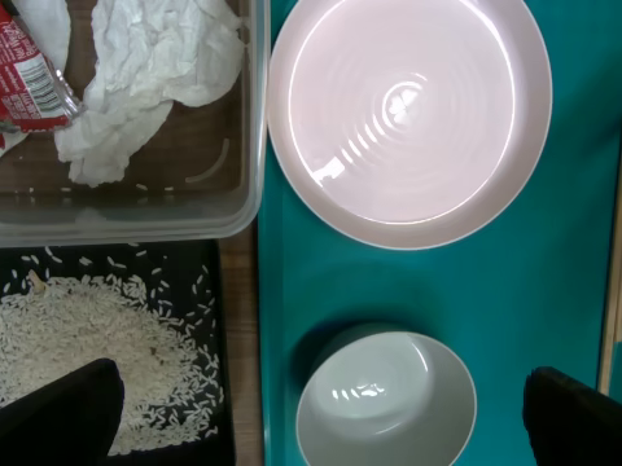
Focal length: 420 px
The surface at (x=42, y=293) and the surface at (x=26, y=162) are 84 mm apart.
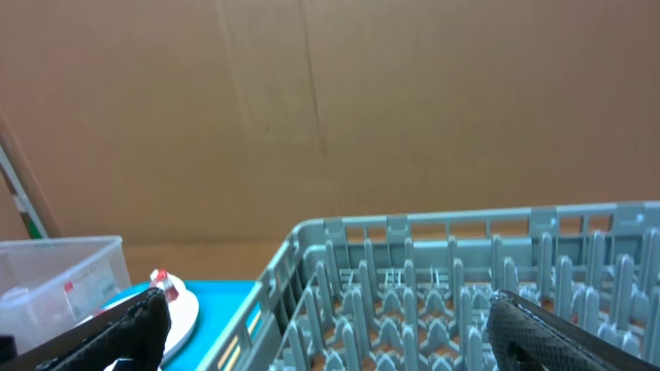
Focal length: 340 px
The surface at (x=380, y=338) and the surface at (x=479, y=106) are 385 mm apart.
